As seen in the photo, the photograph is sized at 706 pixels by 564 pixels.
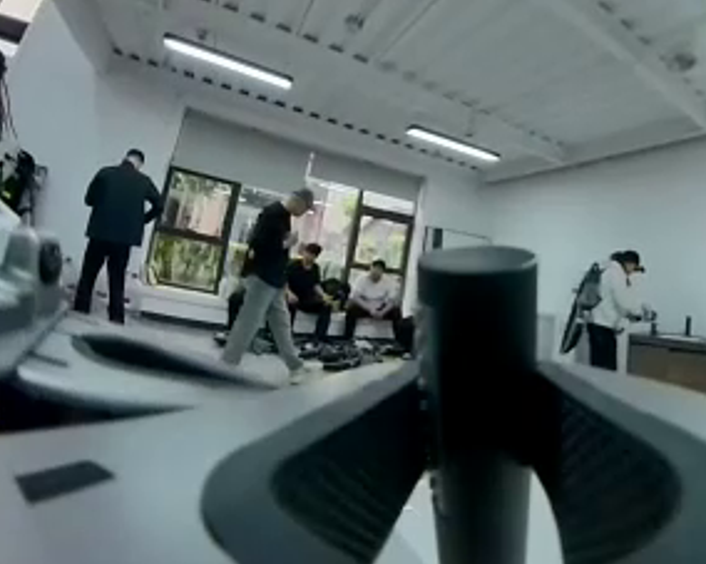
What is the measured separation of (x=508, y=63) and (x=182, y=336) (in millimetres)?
4189

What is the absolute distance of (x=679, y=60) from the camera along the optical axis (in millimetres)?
1373

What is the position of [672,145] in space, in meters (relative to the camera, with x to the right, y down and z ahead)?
(3.196, -1.262, 2.698)

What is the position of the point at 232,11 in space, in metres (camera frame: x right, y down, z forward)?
(-1.172, -2.148, 2.733)

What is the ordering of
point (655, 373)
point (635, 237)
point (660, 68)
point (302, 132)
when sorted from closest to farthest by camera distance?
1. point (660, 68)
2. point (655, 373)
3. point (635, 237)
4. point (302, 132)

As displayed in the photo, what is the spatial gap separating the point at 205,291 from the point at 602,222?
4928 mm

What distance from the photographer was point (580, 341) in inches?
115.67

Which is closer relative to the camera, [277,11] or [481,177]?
[277,11]

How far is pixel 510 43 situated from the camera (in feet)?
7.299

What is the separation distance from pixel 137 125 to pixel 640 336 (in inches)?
234.43

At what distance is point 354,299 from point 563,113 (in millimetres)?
3437

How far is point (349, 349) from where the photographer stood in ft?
14.211

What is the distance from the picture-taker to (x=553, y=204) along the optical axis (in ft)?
13.916

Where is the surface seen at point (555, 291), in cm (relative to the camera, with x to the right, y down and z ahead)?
(238.9, 21.8, 414.5)

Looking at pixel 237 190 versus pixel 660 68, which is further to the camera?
pixel 237 190

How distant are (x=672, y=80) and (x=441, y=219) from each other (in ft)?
12.039

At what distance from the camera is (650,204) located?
117.29 inches

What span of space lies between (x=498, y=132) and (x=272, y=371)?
3.317 m

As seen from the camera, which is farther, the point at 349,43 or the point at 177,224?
the point at 177,224

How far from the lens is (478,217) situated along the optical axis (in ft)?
17.675

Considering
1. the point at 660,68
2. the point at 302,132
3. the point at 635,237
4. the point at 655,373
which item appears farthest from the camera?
the point at 302,132

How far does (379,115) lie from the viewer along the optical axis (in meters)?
4.296

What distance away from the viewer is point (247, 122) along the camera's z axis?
4.715 metres
